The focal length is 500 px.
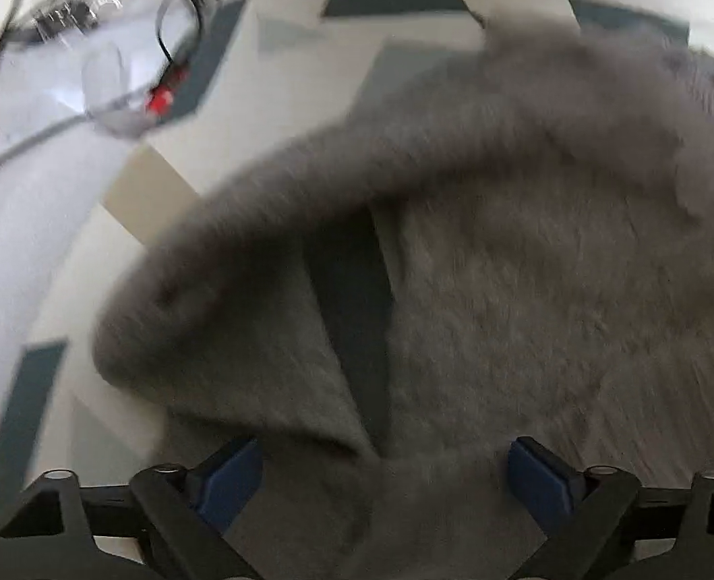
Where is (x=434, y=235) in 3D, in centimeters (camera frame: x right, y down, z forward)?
(3.1, -2.2, 19.8)

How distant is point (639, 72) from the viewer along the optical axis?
22.2 cm

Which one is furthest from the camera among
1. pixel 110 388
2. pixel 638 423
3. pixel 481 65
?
pixel 481 65

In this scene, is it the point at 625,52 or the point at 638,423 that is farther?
the point at 625,52

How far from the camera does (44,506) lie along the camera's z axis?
0.077 meters

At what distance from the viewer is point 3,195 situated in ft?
0.817

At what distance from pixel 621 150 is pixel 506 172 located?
0.063m

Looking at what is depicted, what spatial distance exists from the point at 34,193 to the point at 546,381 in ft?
0.938

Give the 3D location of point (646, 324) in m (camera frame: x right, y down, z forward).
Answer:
(0.111, 0.012, 0.170)

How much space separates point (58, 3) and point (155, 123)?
237 mm

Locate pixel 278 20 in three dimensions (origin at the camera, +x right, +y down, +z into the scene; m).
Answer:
(-0.058, -0.194, 0.322)

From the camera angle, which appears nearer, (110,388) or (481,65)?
(110,388)

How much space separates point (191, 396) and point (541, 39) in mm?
251

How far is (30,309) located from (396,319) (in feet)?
0.586

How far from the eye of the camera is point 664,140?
0.674ft

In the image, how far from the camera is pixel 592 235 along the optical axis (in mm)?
191

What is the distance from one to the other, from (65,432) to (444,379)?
15.9 centimetres

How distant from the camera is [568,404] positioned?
0.160 m

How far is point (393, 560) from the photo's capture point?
0.145m

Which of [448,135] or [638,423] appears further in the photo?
[448,135]

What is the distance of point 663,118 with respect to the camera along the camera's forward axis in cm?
21.0

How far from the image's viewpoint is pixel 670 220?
0.627ft

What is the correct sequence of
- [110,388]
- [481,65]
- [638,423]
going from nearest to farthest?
1. [638,423]
2. [110,388]
3. [481,65]
